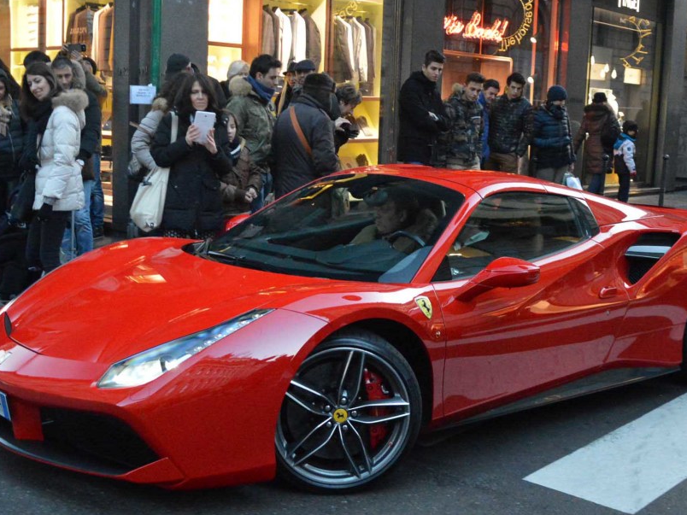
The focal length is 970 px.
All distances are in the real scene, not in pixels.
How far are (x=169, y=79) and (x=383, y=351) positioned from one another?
3922 millimetres

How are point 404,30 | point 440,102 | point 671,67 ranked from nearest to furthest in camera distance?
point 440,102 < point 404,30 < point 671,67

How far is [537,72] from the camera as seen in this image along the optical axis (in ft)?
51.0

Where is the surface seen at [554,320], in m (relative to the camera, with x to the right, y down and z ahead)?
(1.00, 0.30, 4.63)

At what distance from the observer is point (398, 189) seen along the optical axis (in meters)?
4.80

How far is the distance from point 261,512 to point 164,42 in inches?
269

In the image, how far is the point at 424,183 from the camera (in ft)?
15.8

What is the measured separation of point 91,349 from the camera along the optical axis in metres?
3.68

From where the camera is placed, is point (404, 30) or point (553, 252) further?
point (404, 30)

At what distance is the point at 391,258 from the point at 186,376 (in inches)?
49.4

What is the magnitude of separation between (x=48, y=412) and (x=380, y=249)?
1.63 m

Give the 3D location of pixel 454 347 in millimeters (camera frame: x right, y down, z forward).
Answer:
(477, 386, 4193)

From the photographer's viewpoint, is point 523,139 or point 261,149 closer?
point 261,149

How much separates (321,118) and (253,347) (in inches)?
168

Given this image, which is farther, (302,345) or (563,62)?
(563,62)

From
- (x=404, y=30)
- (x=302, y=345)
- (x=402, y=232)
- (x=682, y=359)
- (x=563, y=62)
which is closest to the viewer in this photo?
(x=302, y=345)

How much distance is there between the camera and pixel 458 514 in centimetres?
379

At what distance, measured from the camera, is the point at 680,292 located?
17.7 ft

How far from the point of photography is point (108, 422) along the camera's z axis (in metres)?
3.46

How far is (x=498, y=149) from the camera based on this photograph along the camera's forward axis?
37.3 ft

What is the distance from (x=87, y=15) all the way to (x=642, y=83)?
11.2 m

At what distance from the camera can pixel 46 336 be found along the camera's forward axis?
3.90 metres

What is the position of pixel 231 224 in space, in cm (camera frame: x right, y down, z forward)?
(-60, -18, 521)
